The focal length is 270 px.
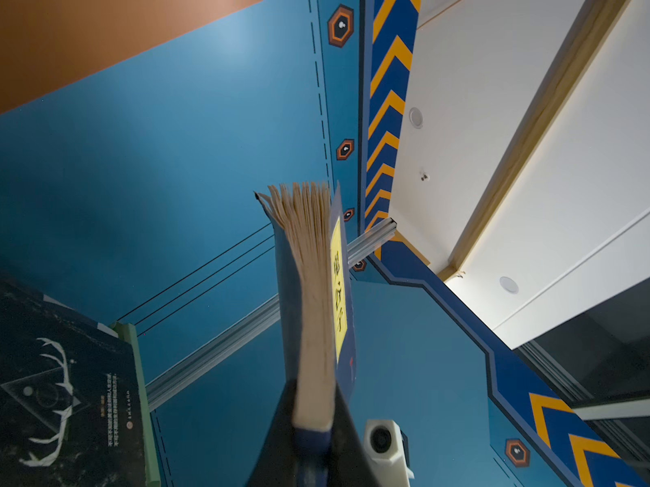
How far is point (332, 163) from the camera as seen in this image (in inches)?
21.19

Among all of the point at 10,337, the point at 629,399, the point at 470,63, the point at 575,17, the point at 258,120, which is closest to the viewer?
the point at 10,337

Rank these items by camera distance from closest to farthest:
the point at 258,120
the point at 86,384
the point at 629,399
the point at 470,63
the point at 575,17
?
the point at 86,384 → the point at 258,120 → the point at 575,17 → the point at 470,63 → the point at 629,399

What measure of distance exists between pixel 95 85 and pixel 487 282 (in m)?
2.55

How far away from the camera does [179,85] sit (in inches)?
11.86

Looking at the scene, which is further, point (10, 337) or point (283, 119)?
point (283, 119)

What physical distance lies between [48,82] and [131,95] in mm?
65

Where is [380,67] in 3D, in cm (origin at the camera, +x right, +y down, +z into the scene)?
(8.9, -27.2, 45.0)

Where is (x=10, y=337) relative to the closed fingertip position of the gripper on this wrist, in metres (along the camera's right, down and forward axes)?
(-0.218, 0.013, 0.088)

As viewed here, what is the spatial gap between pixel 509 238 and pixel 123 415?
2145mm

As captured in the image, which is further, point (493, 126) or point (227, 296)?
point (493, 126)

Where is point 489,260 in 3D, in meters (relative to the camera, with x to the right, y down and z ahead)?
(1.229, 0.116, 2.117)

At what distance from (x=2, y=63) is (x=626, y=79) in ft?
5.50

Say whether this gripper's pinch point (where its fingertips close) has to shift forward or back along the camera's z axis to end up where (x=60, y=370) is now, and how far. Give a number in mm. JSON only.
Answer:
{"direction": "forward", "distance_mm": 113}

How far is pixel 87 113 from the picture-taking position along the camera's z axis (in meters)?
0.27

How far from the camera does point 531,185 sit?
1.55m

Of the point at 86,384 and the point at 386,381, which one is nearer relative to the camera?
the point at 86,384

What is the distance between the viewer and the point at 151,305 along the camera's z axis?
19.63 inches

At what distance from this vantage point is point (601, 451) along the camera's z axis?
0.56 m

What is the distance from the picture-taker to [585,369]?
2495 millimetres

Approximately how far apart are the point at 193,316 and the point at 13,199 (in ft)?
1.24

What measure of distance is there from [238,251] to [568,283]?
1986mm

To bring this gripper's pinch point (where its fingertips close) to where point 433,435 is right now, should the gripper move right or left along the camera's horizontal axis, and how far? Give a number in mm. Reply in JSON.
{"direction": "right", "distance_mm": 230}

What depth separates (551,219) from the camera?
1568mm

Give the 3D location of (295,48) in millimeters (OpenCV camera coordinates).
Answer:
(-40, -238, 350)

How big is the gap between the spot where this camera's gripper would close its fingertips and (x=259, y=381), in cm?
65.9

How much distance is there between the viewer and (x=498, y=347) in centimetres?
66.6
